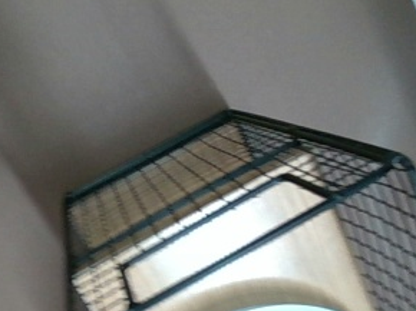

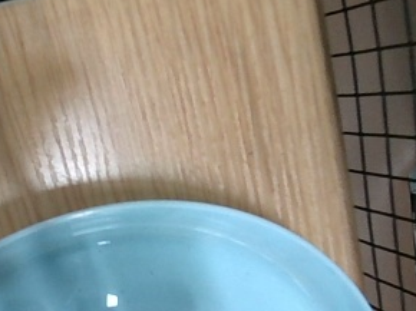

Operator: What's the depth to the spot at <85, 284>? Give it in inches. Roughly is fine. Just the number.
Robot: 6
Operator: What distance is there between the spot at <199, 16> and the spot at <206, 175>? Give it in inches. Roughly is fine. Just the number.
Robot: 2
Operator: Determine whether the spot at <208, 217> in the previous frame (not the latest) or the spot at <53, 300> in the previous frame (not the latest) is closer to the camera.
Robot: spot at <208, 217> in the previous frame (not the latest)
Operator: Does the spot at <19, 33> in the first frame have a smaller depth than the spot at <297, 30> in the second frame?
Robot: No.
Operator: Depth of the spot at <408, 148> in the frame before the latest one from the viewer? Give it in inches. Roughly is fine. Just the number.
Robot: 20
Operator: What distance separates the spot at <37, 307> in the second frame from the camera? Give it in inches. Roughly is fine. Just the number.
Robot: 6
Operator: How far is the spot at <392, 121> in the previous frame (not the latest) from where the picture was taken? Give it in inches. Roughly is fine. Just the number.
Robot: 20
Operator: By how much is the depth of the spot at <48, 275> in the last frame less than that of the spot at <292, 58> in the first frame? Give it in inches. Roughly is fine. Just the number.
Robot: 13
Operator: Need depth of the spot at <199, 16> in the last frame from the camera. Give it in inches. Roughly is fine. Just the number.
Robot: 7
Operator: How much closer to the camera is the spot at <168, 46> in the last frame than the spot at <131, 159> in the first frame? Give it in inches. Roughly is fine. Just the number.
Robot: 11
